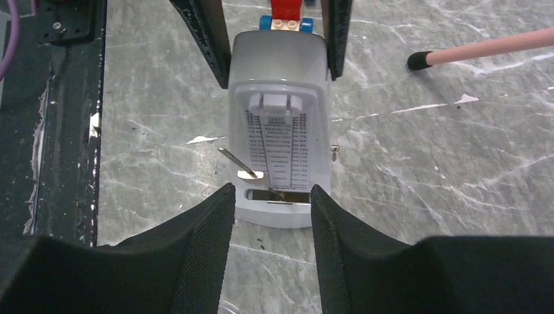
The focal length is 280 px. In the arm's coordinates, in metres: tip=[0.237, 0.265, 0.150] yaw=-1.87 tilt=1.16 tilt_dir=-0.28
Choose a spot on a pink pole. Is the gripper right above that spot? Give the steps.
Pink pole: at (539, 38)
Where the gripper would land: (281, 209)
Gap right in the image: about 0.196 m
Gap up in the image: about 0.118 m
Image right, in the arm's axes = (cos(yaw), sin(yaw)) = (cos(-1.87), sin(-1.87)) = (-0.295, -0.956)
Image up, in the arm's axes = (-sin(yaw), cos(yaw)) = (0.956, -0.295)
Move = gap right * image right + gap up * image up = 0.196 * (-0.295, -0.956) + 0.118 * (0.956, -0.295) = (0.055, -0.222) m
New position = tip + move = (0.237, 0.265) + (0.055, -0.222) = (0.292, 0.043) m
Distance to move = sqrt(0.055^2 + (-0.222)^2) = 0.229 m
Lined up (within 0.02 m)? 0.229 >= 0.02, so no
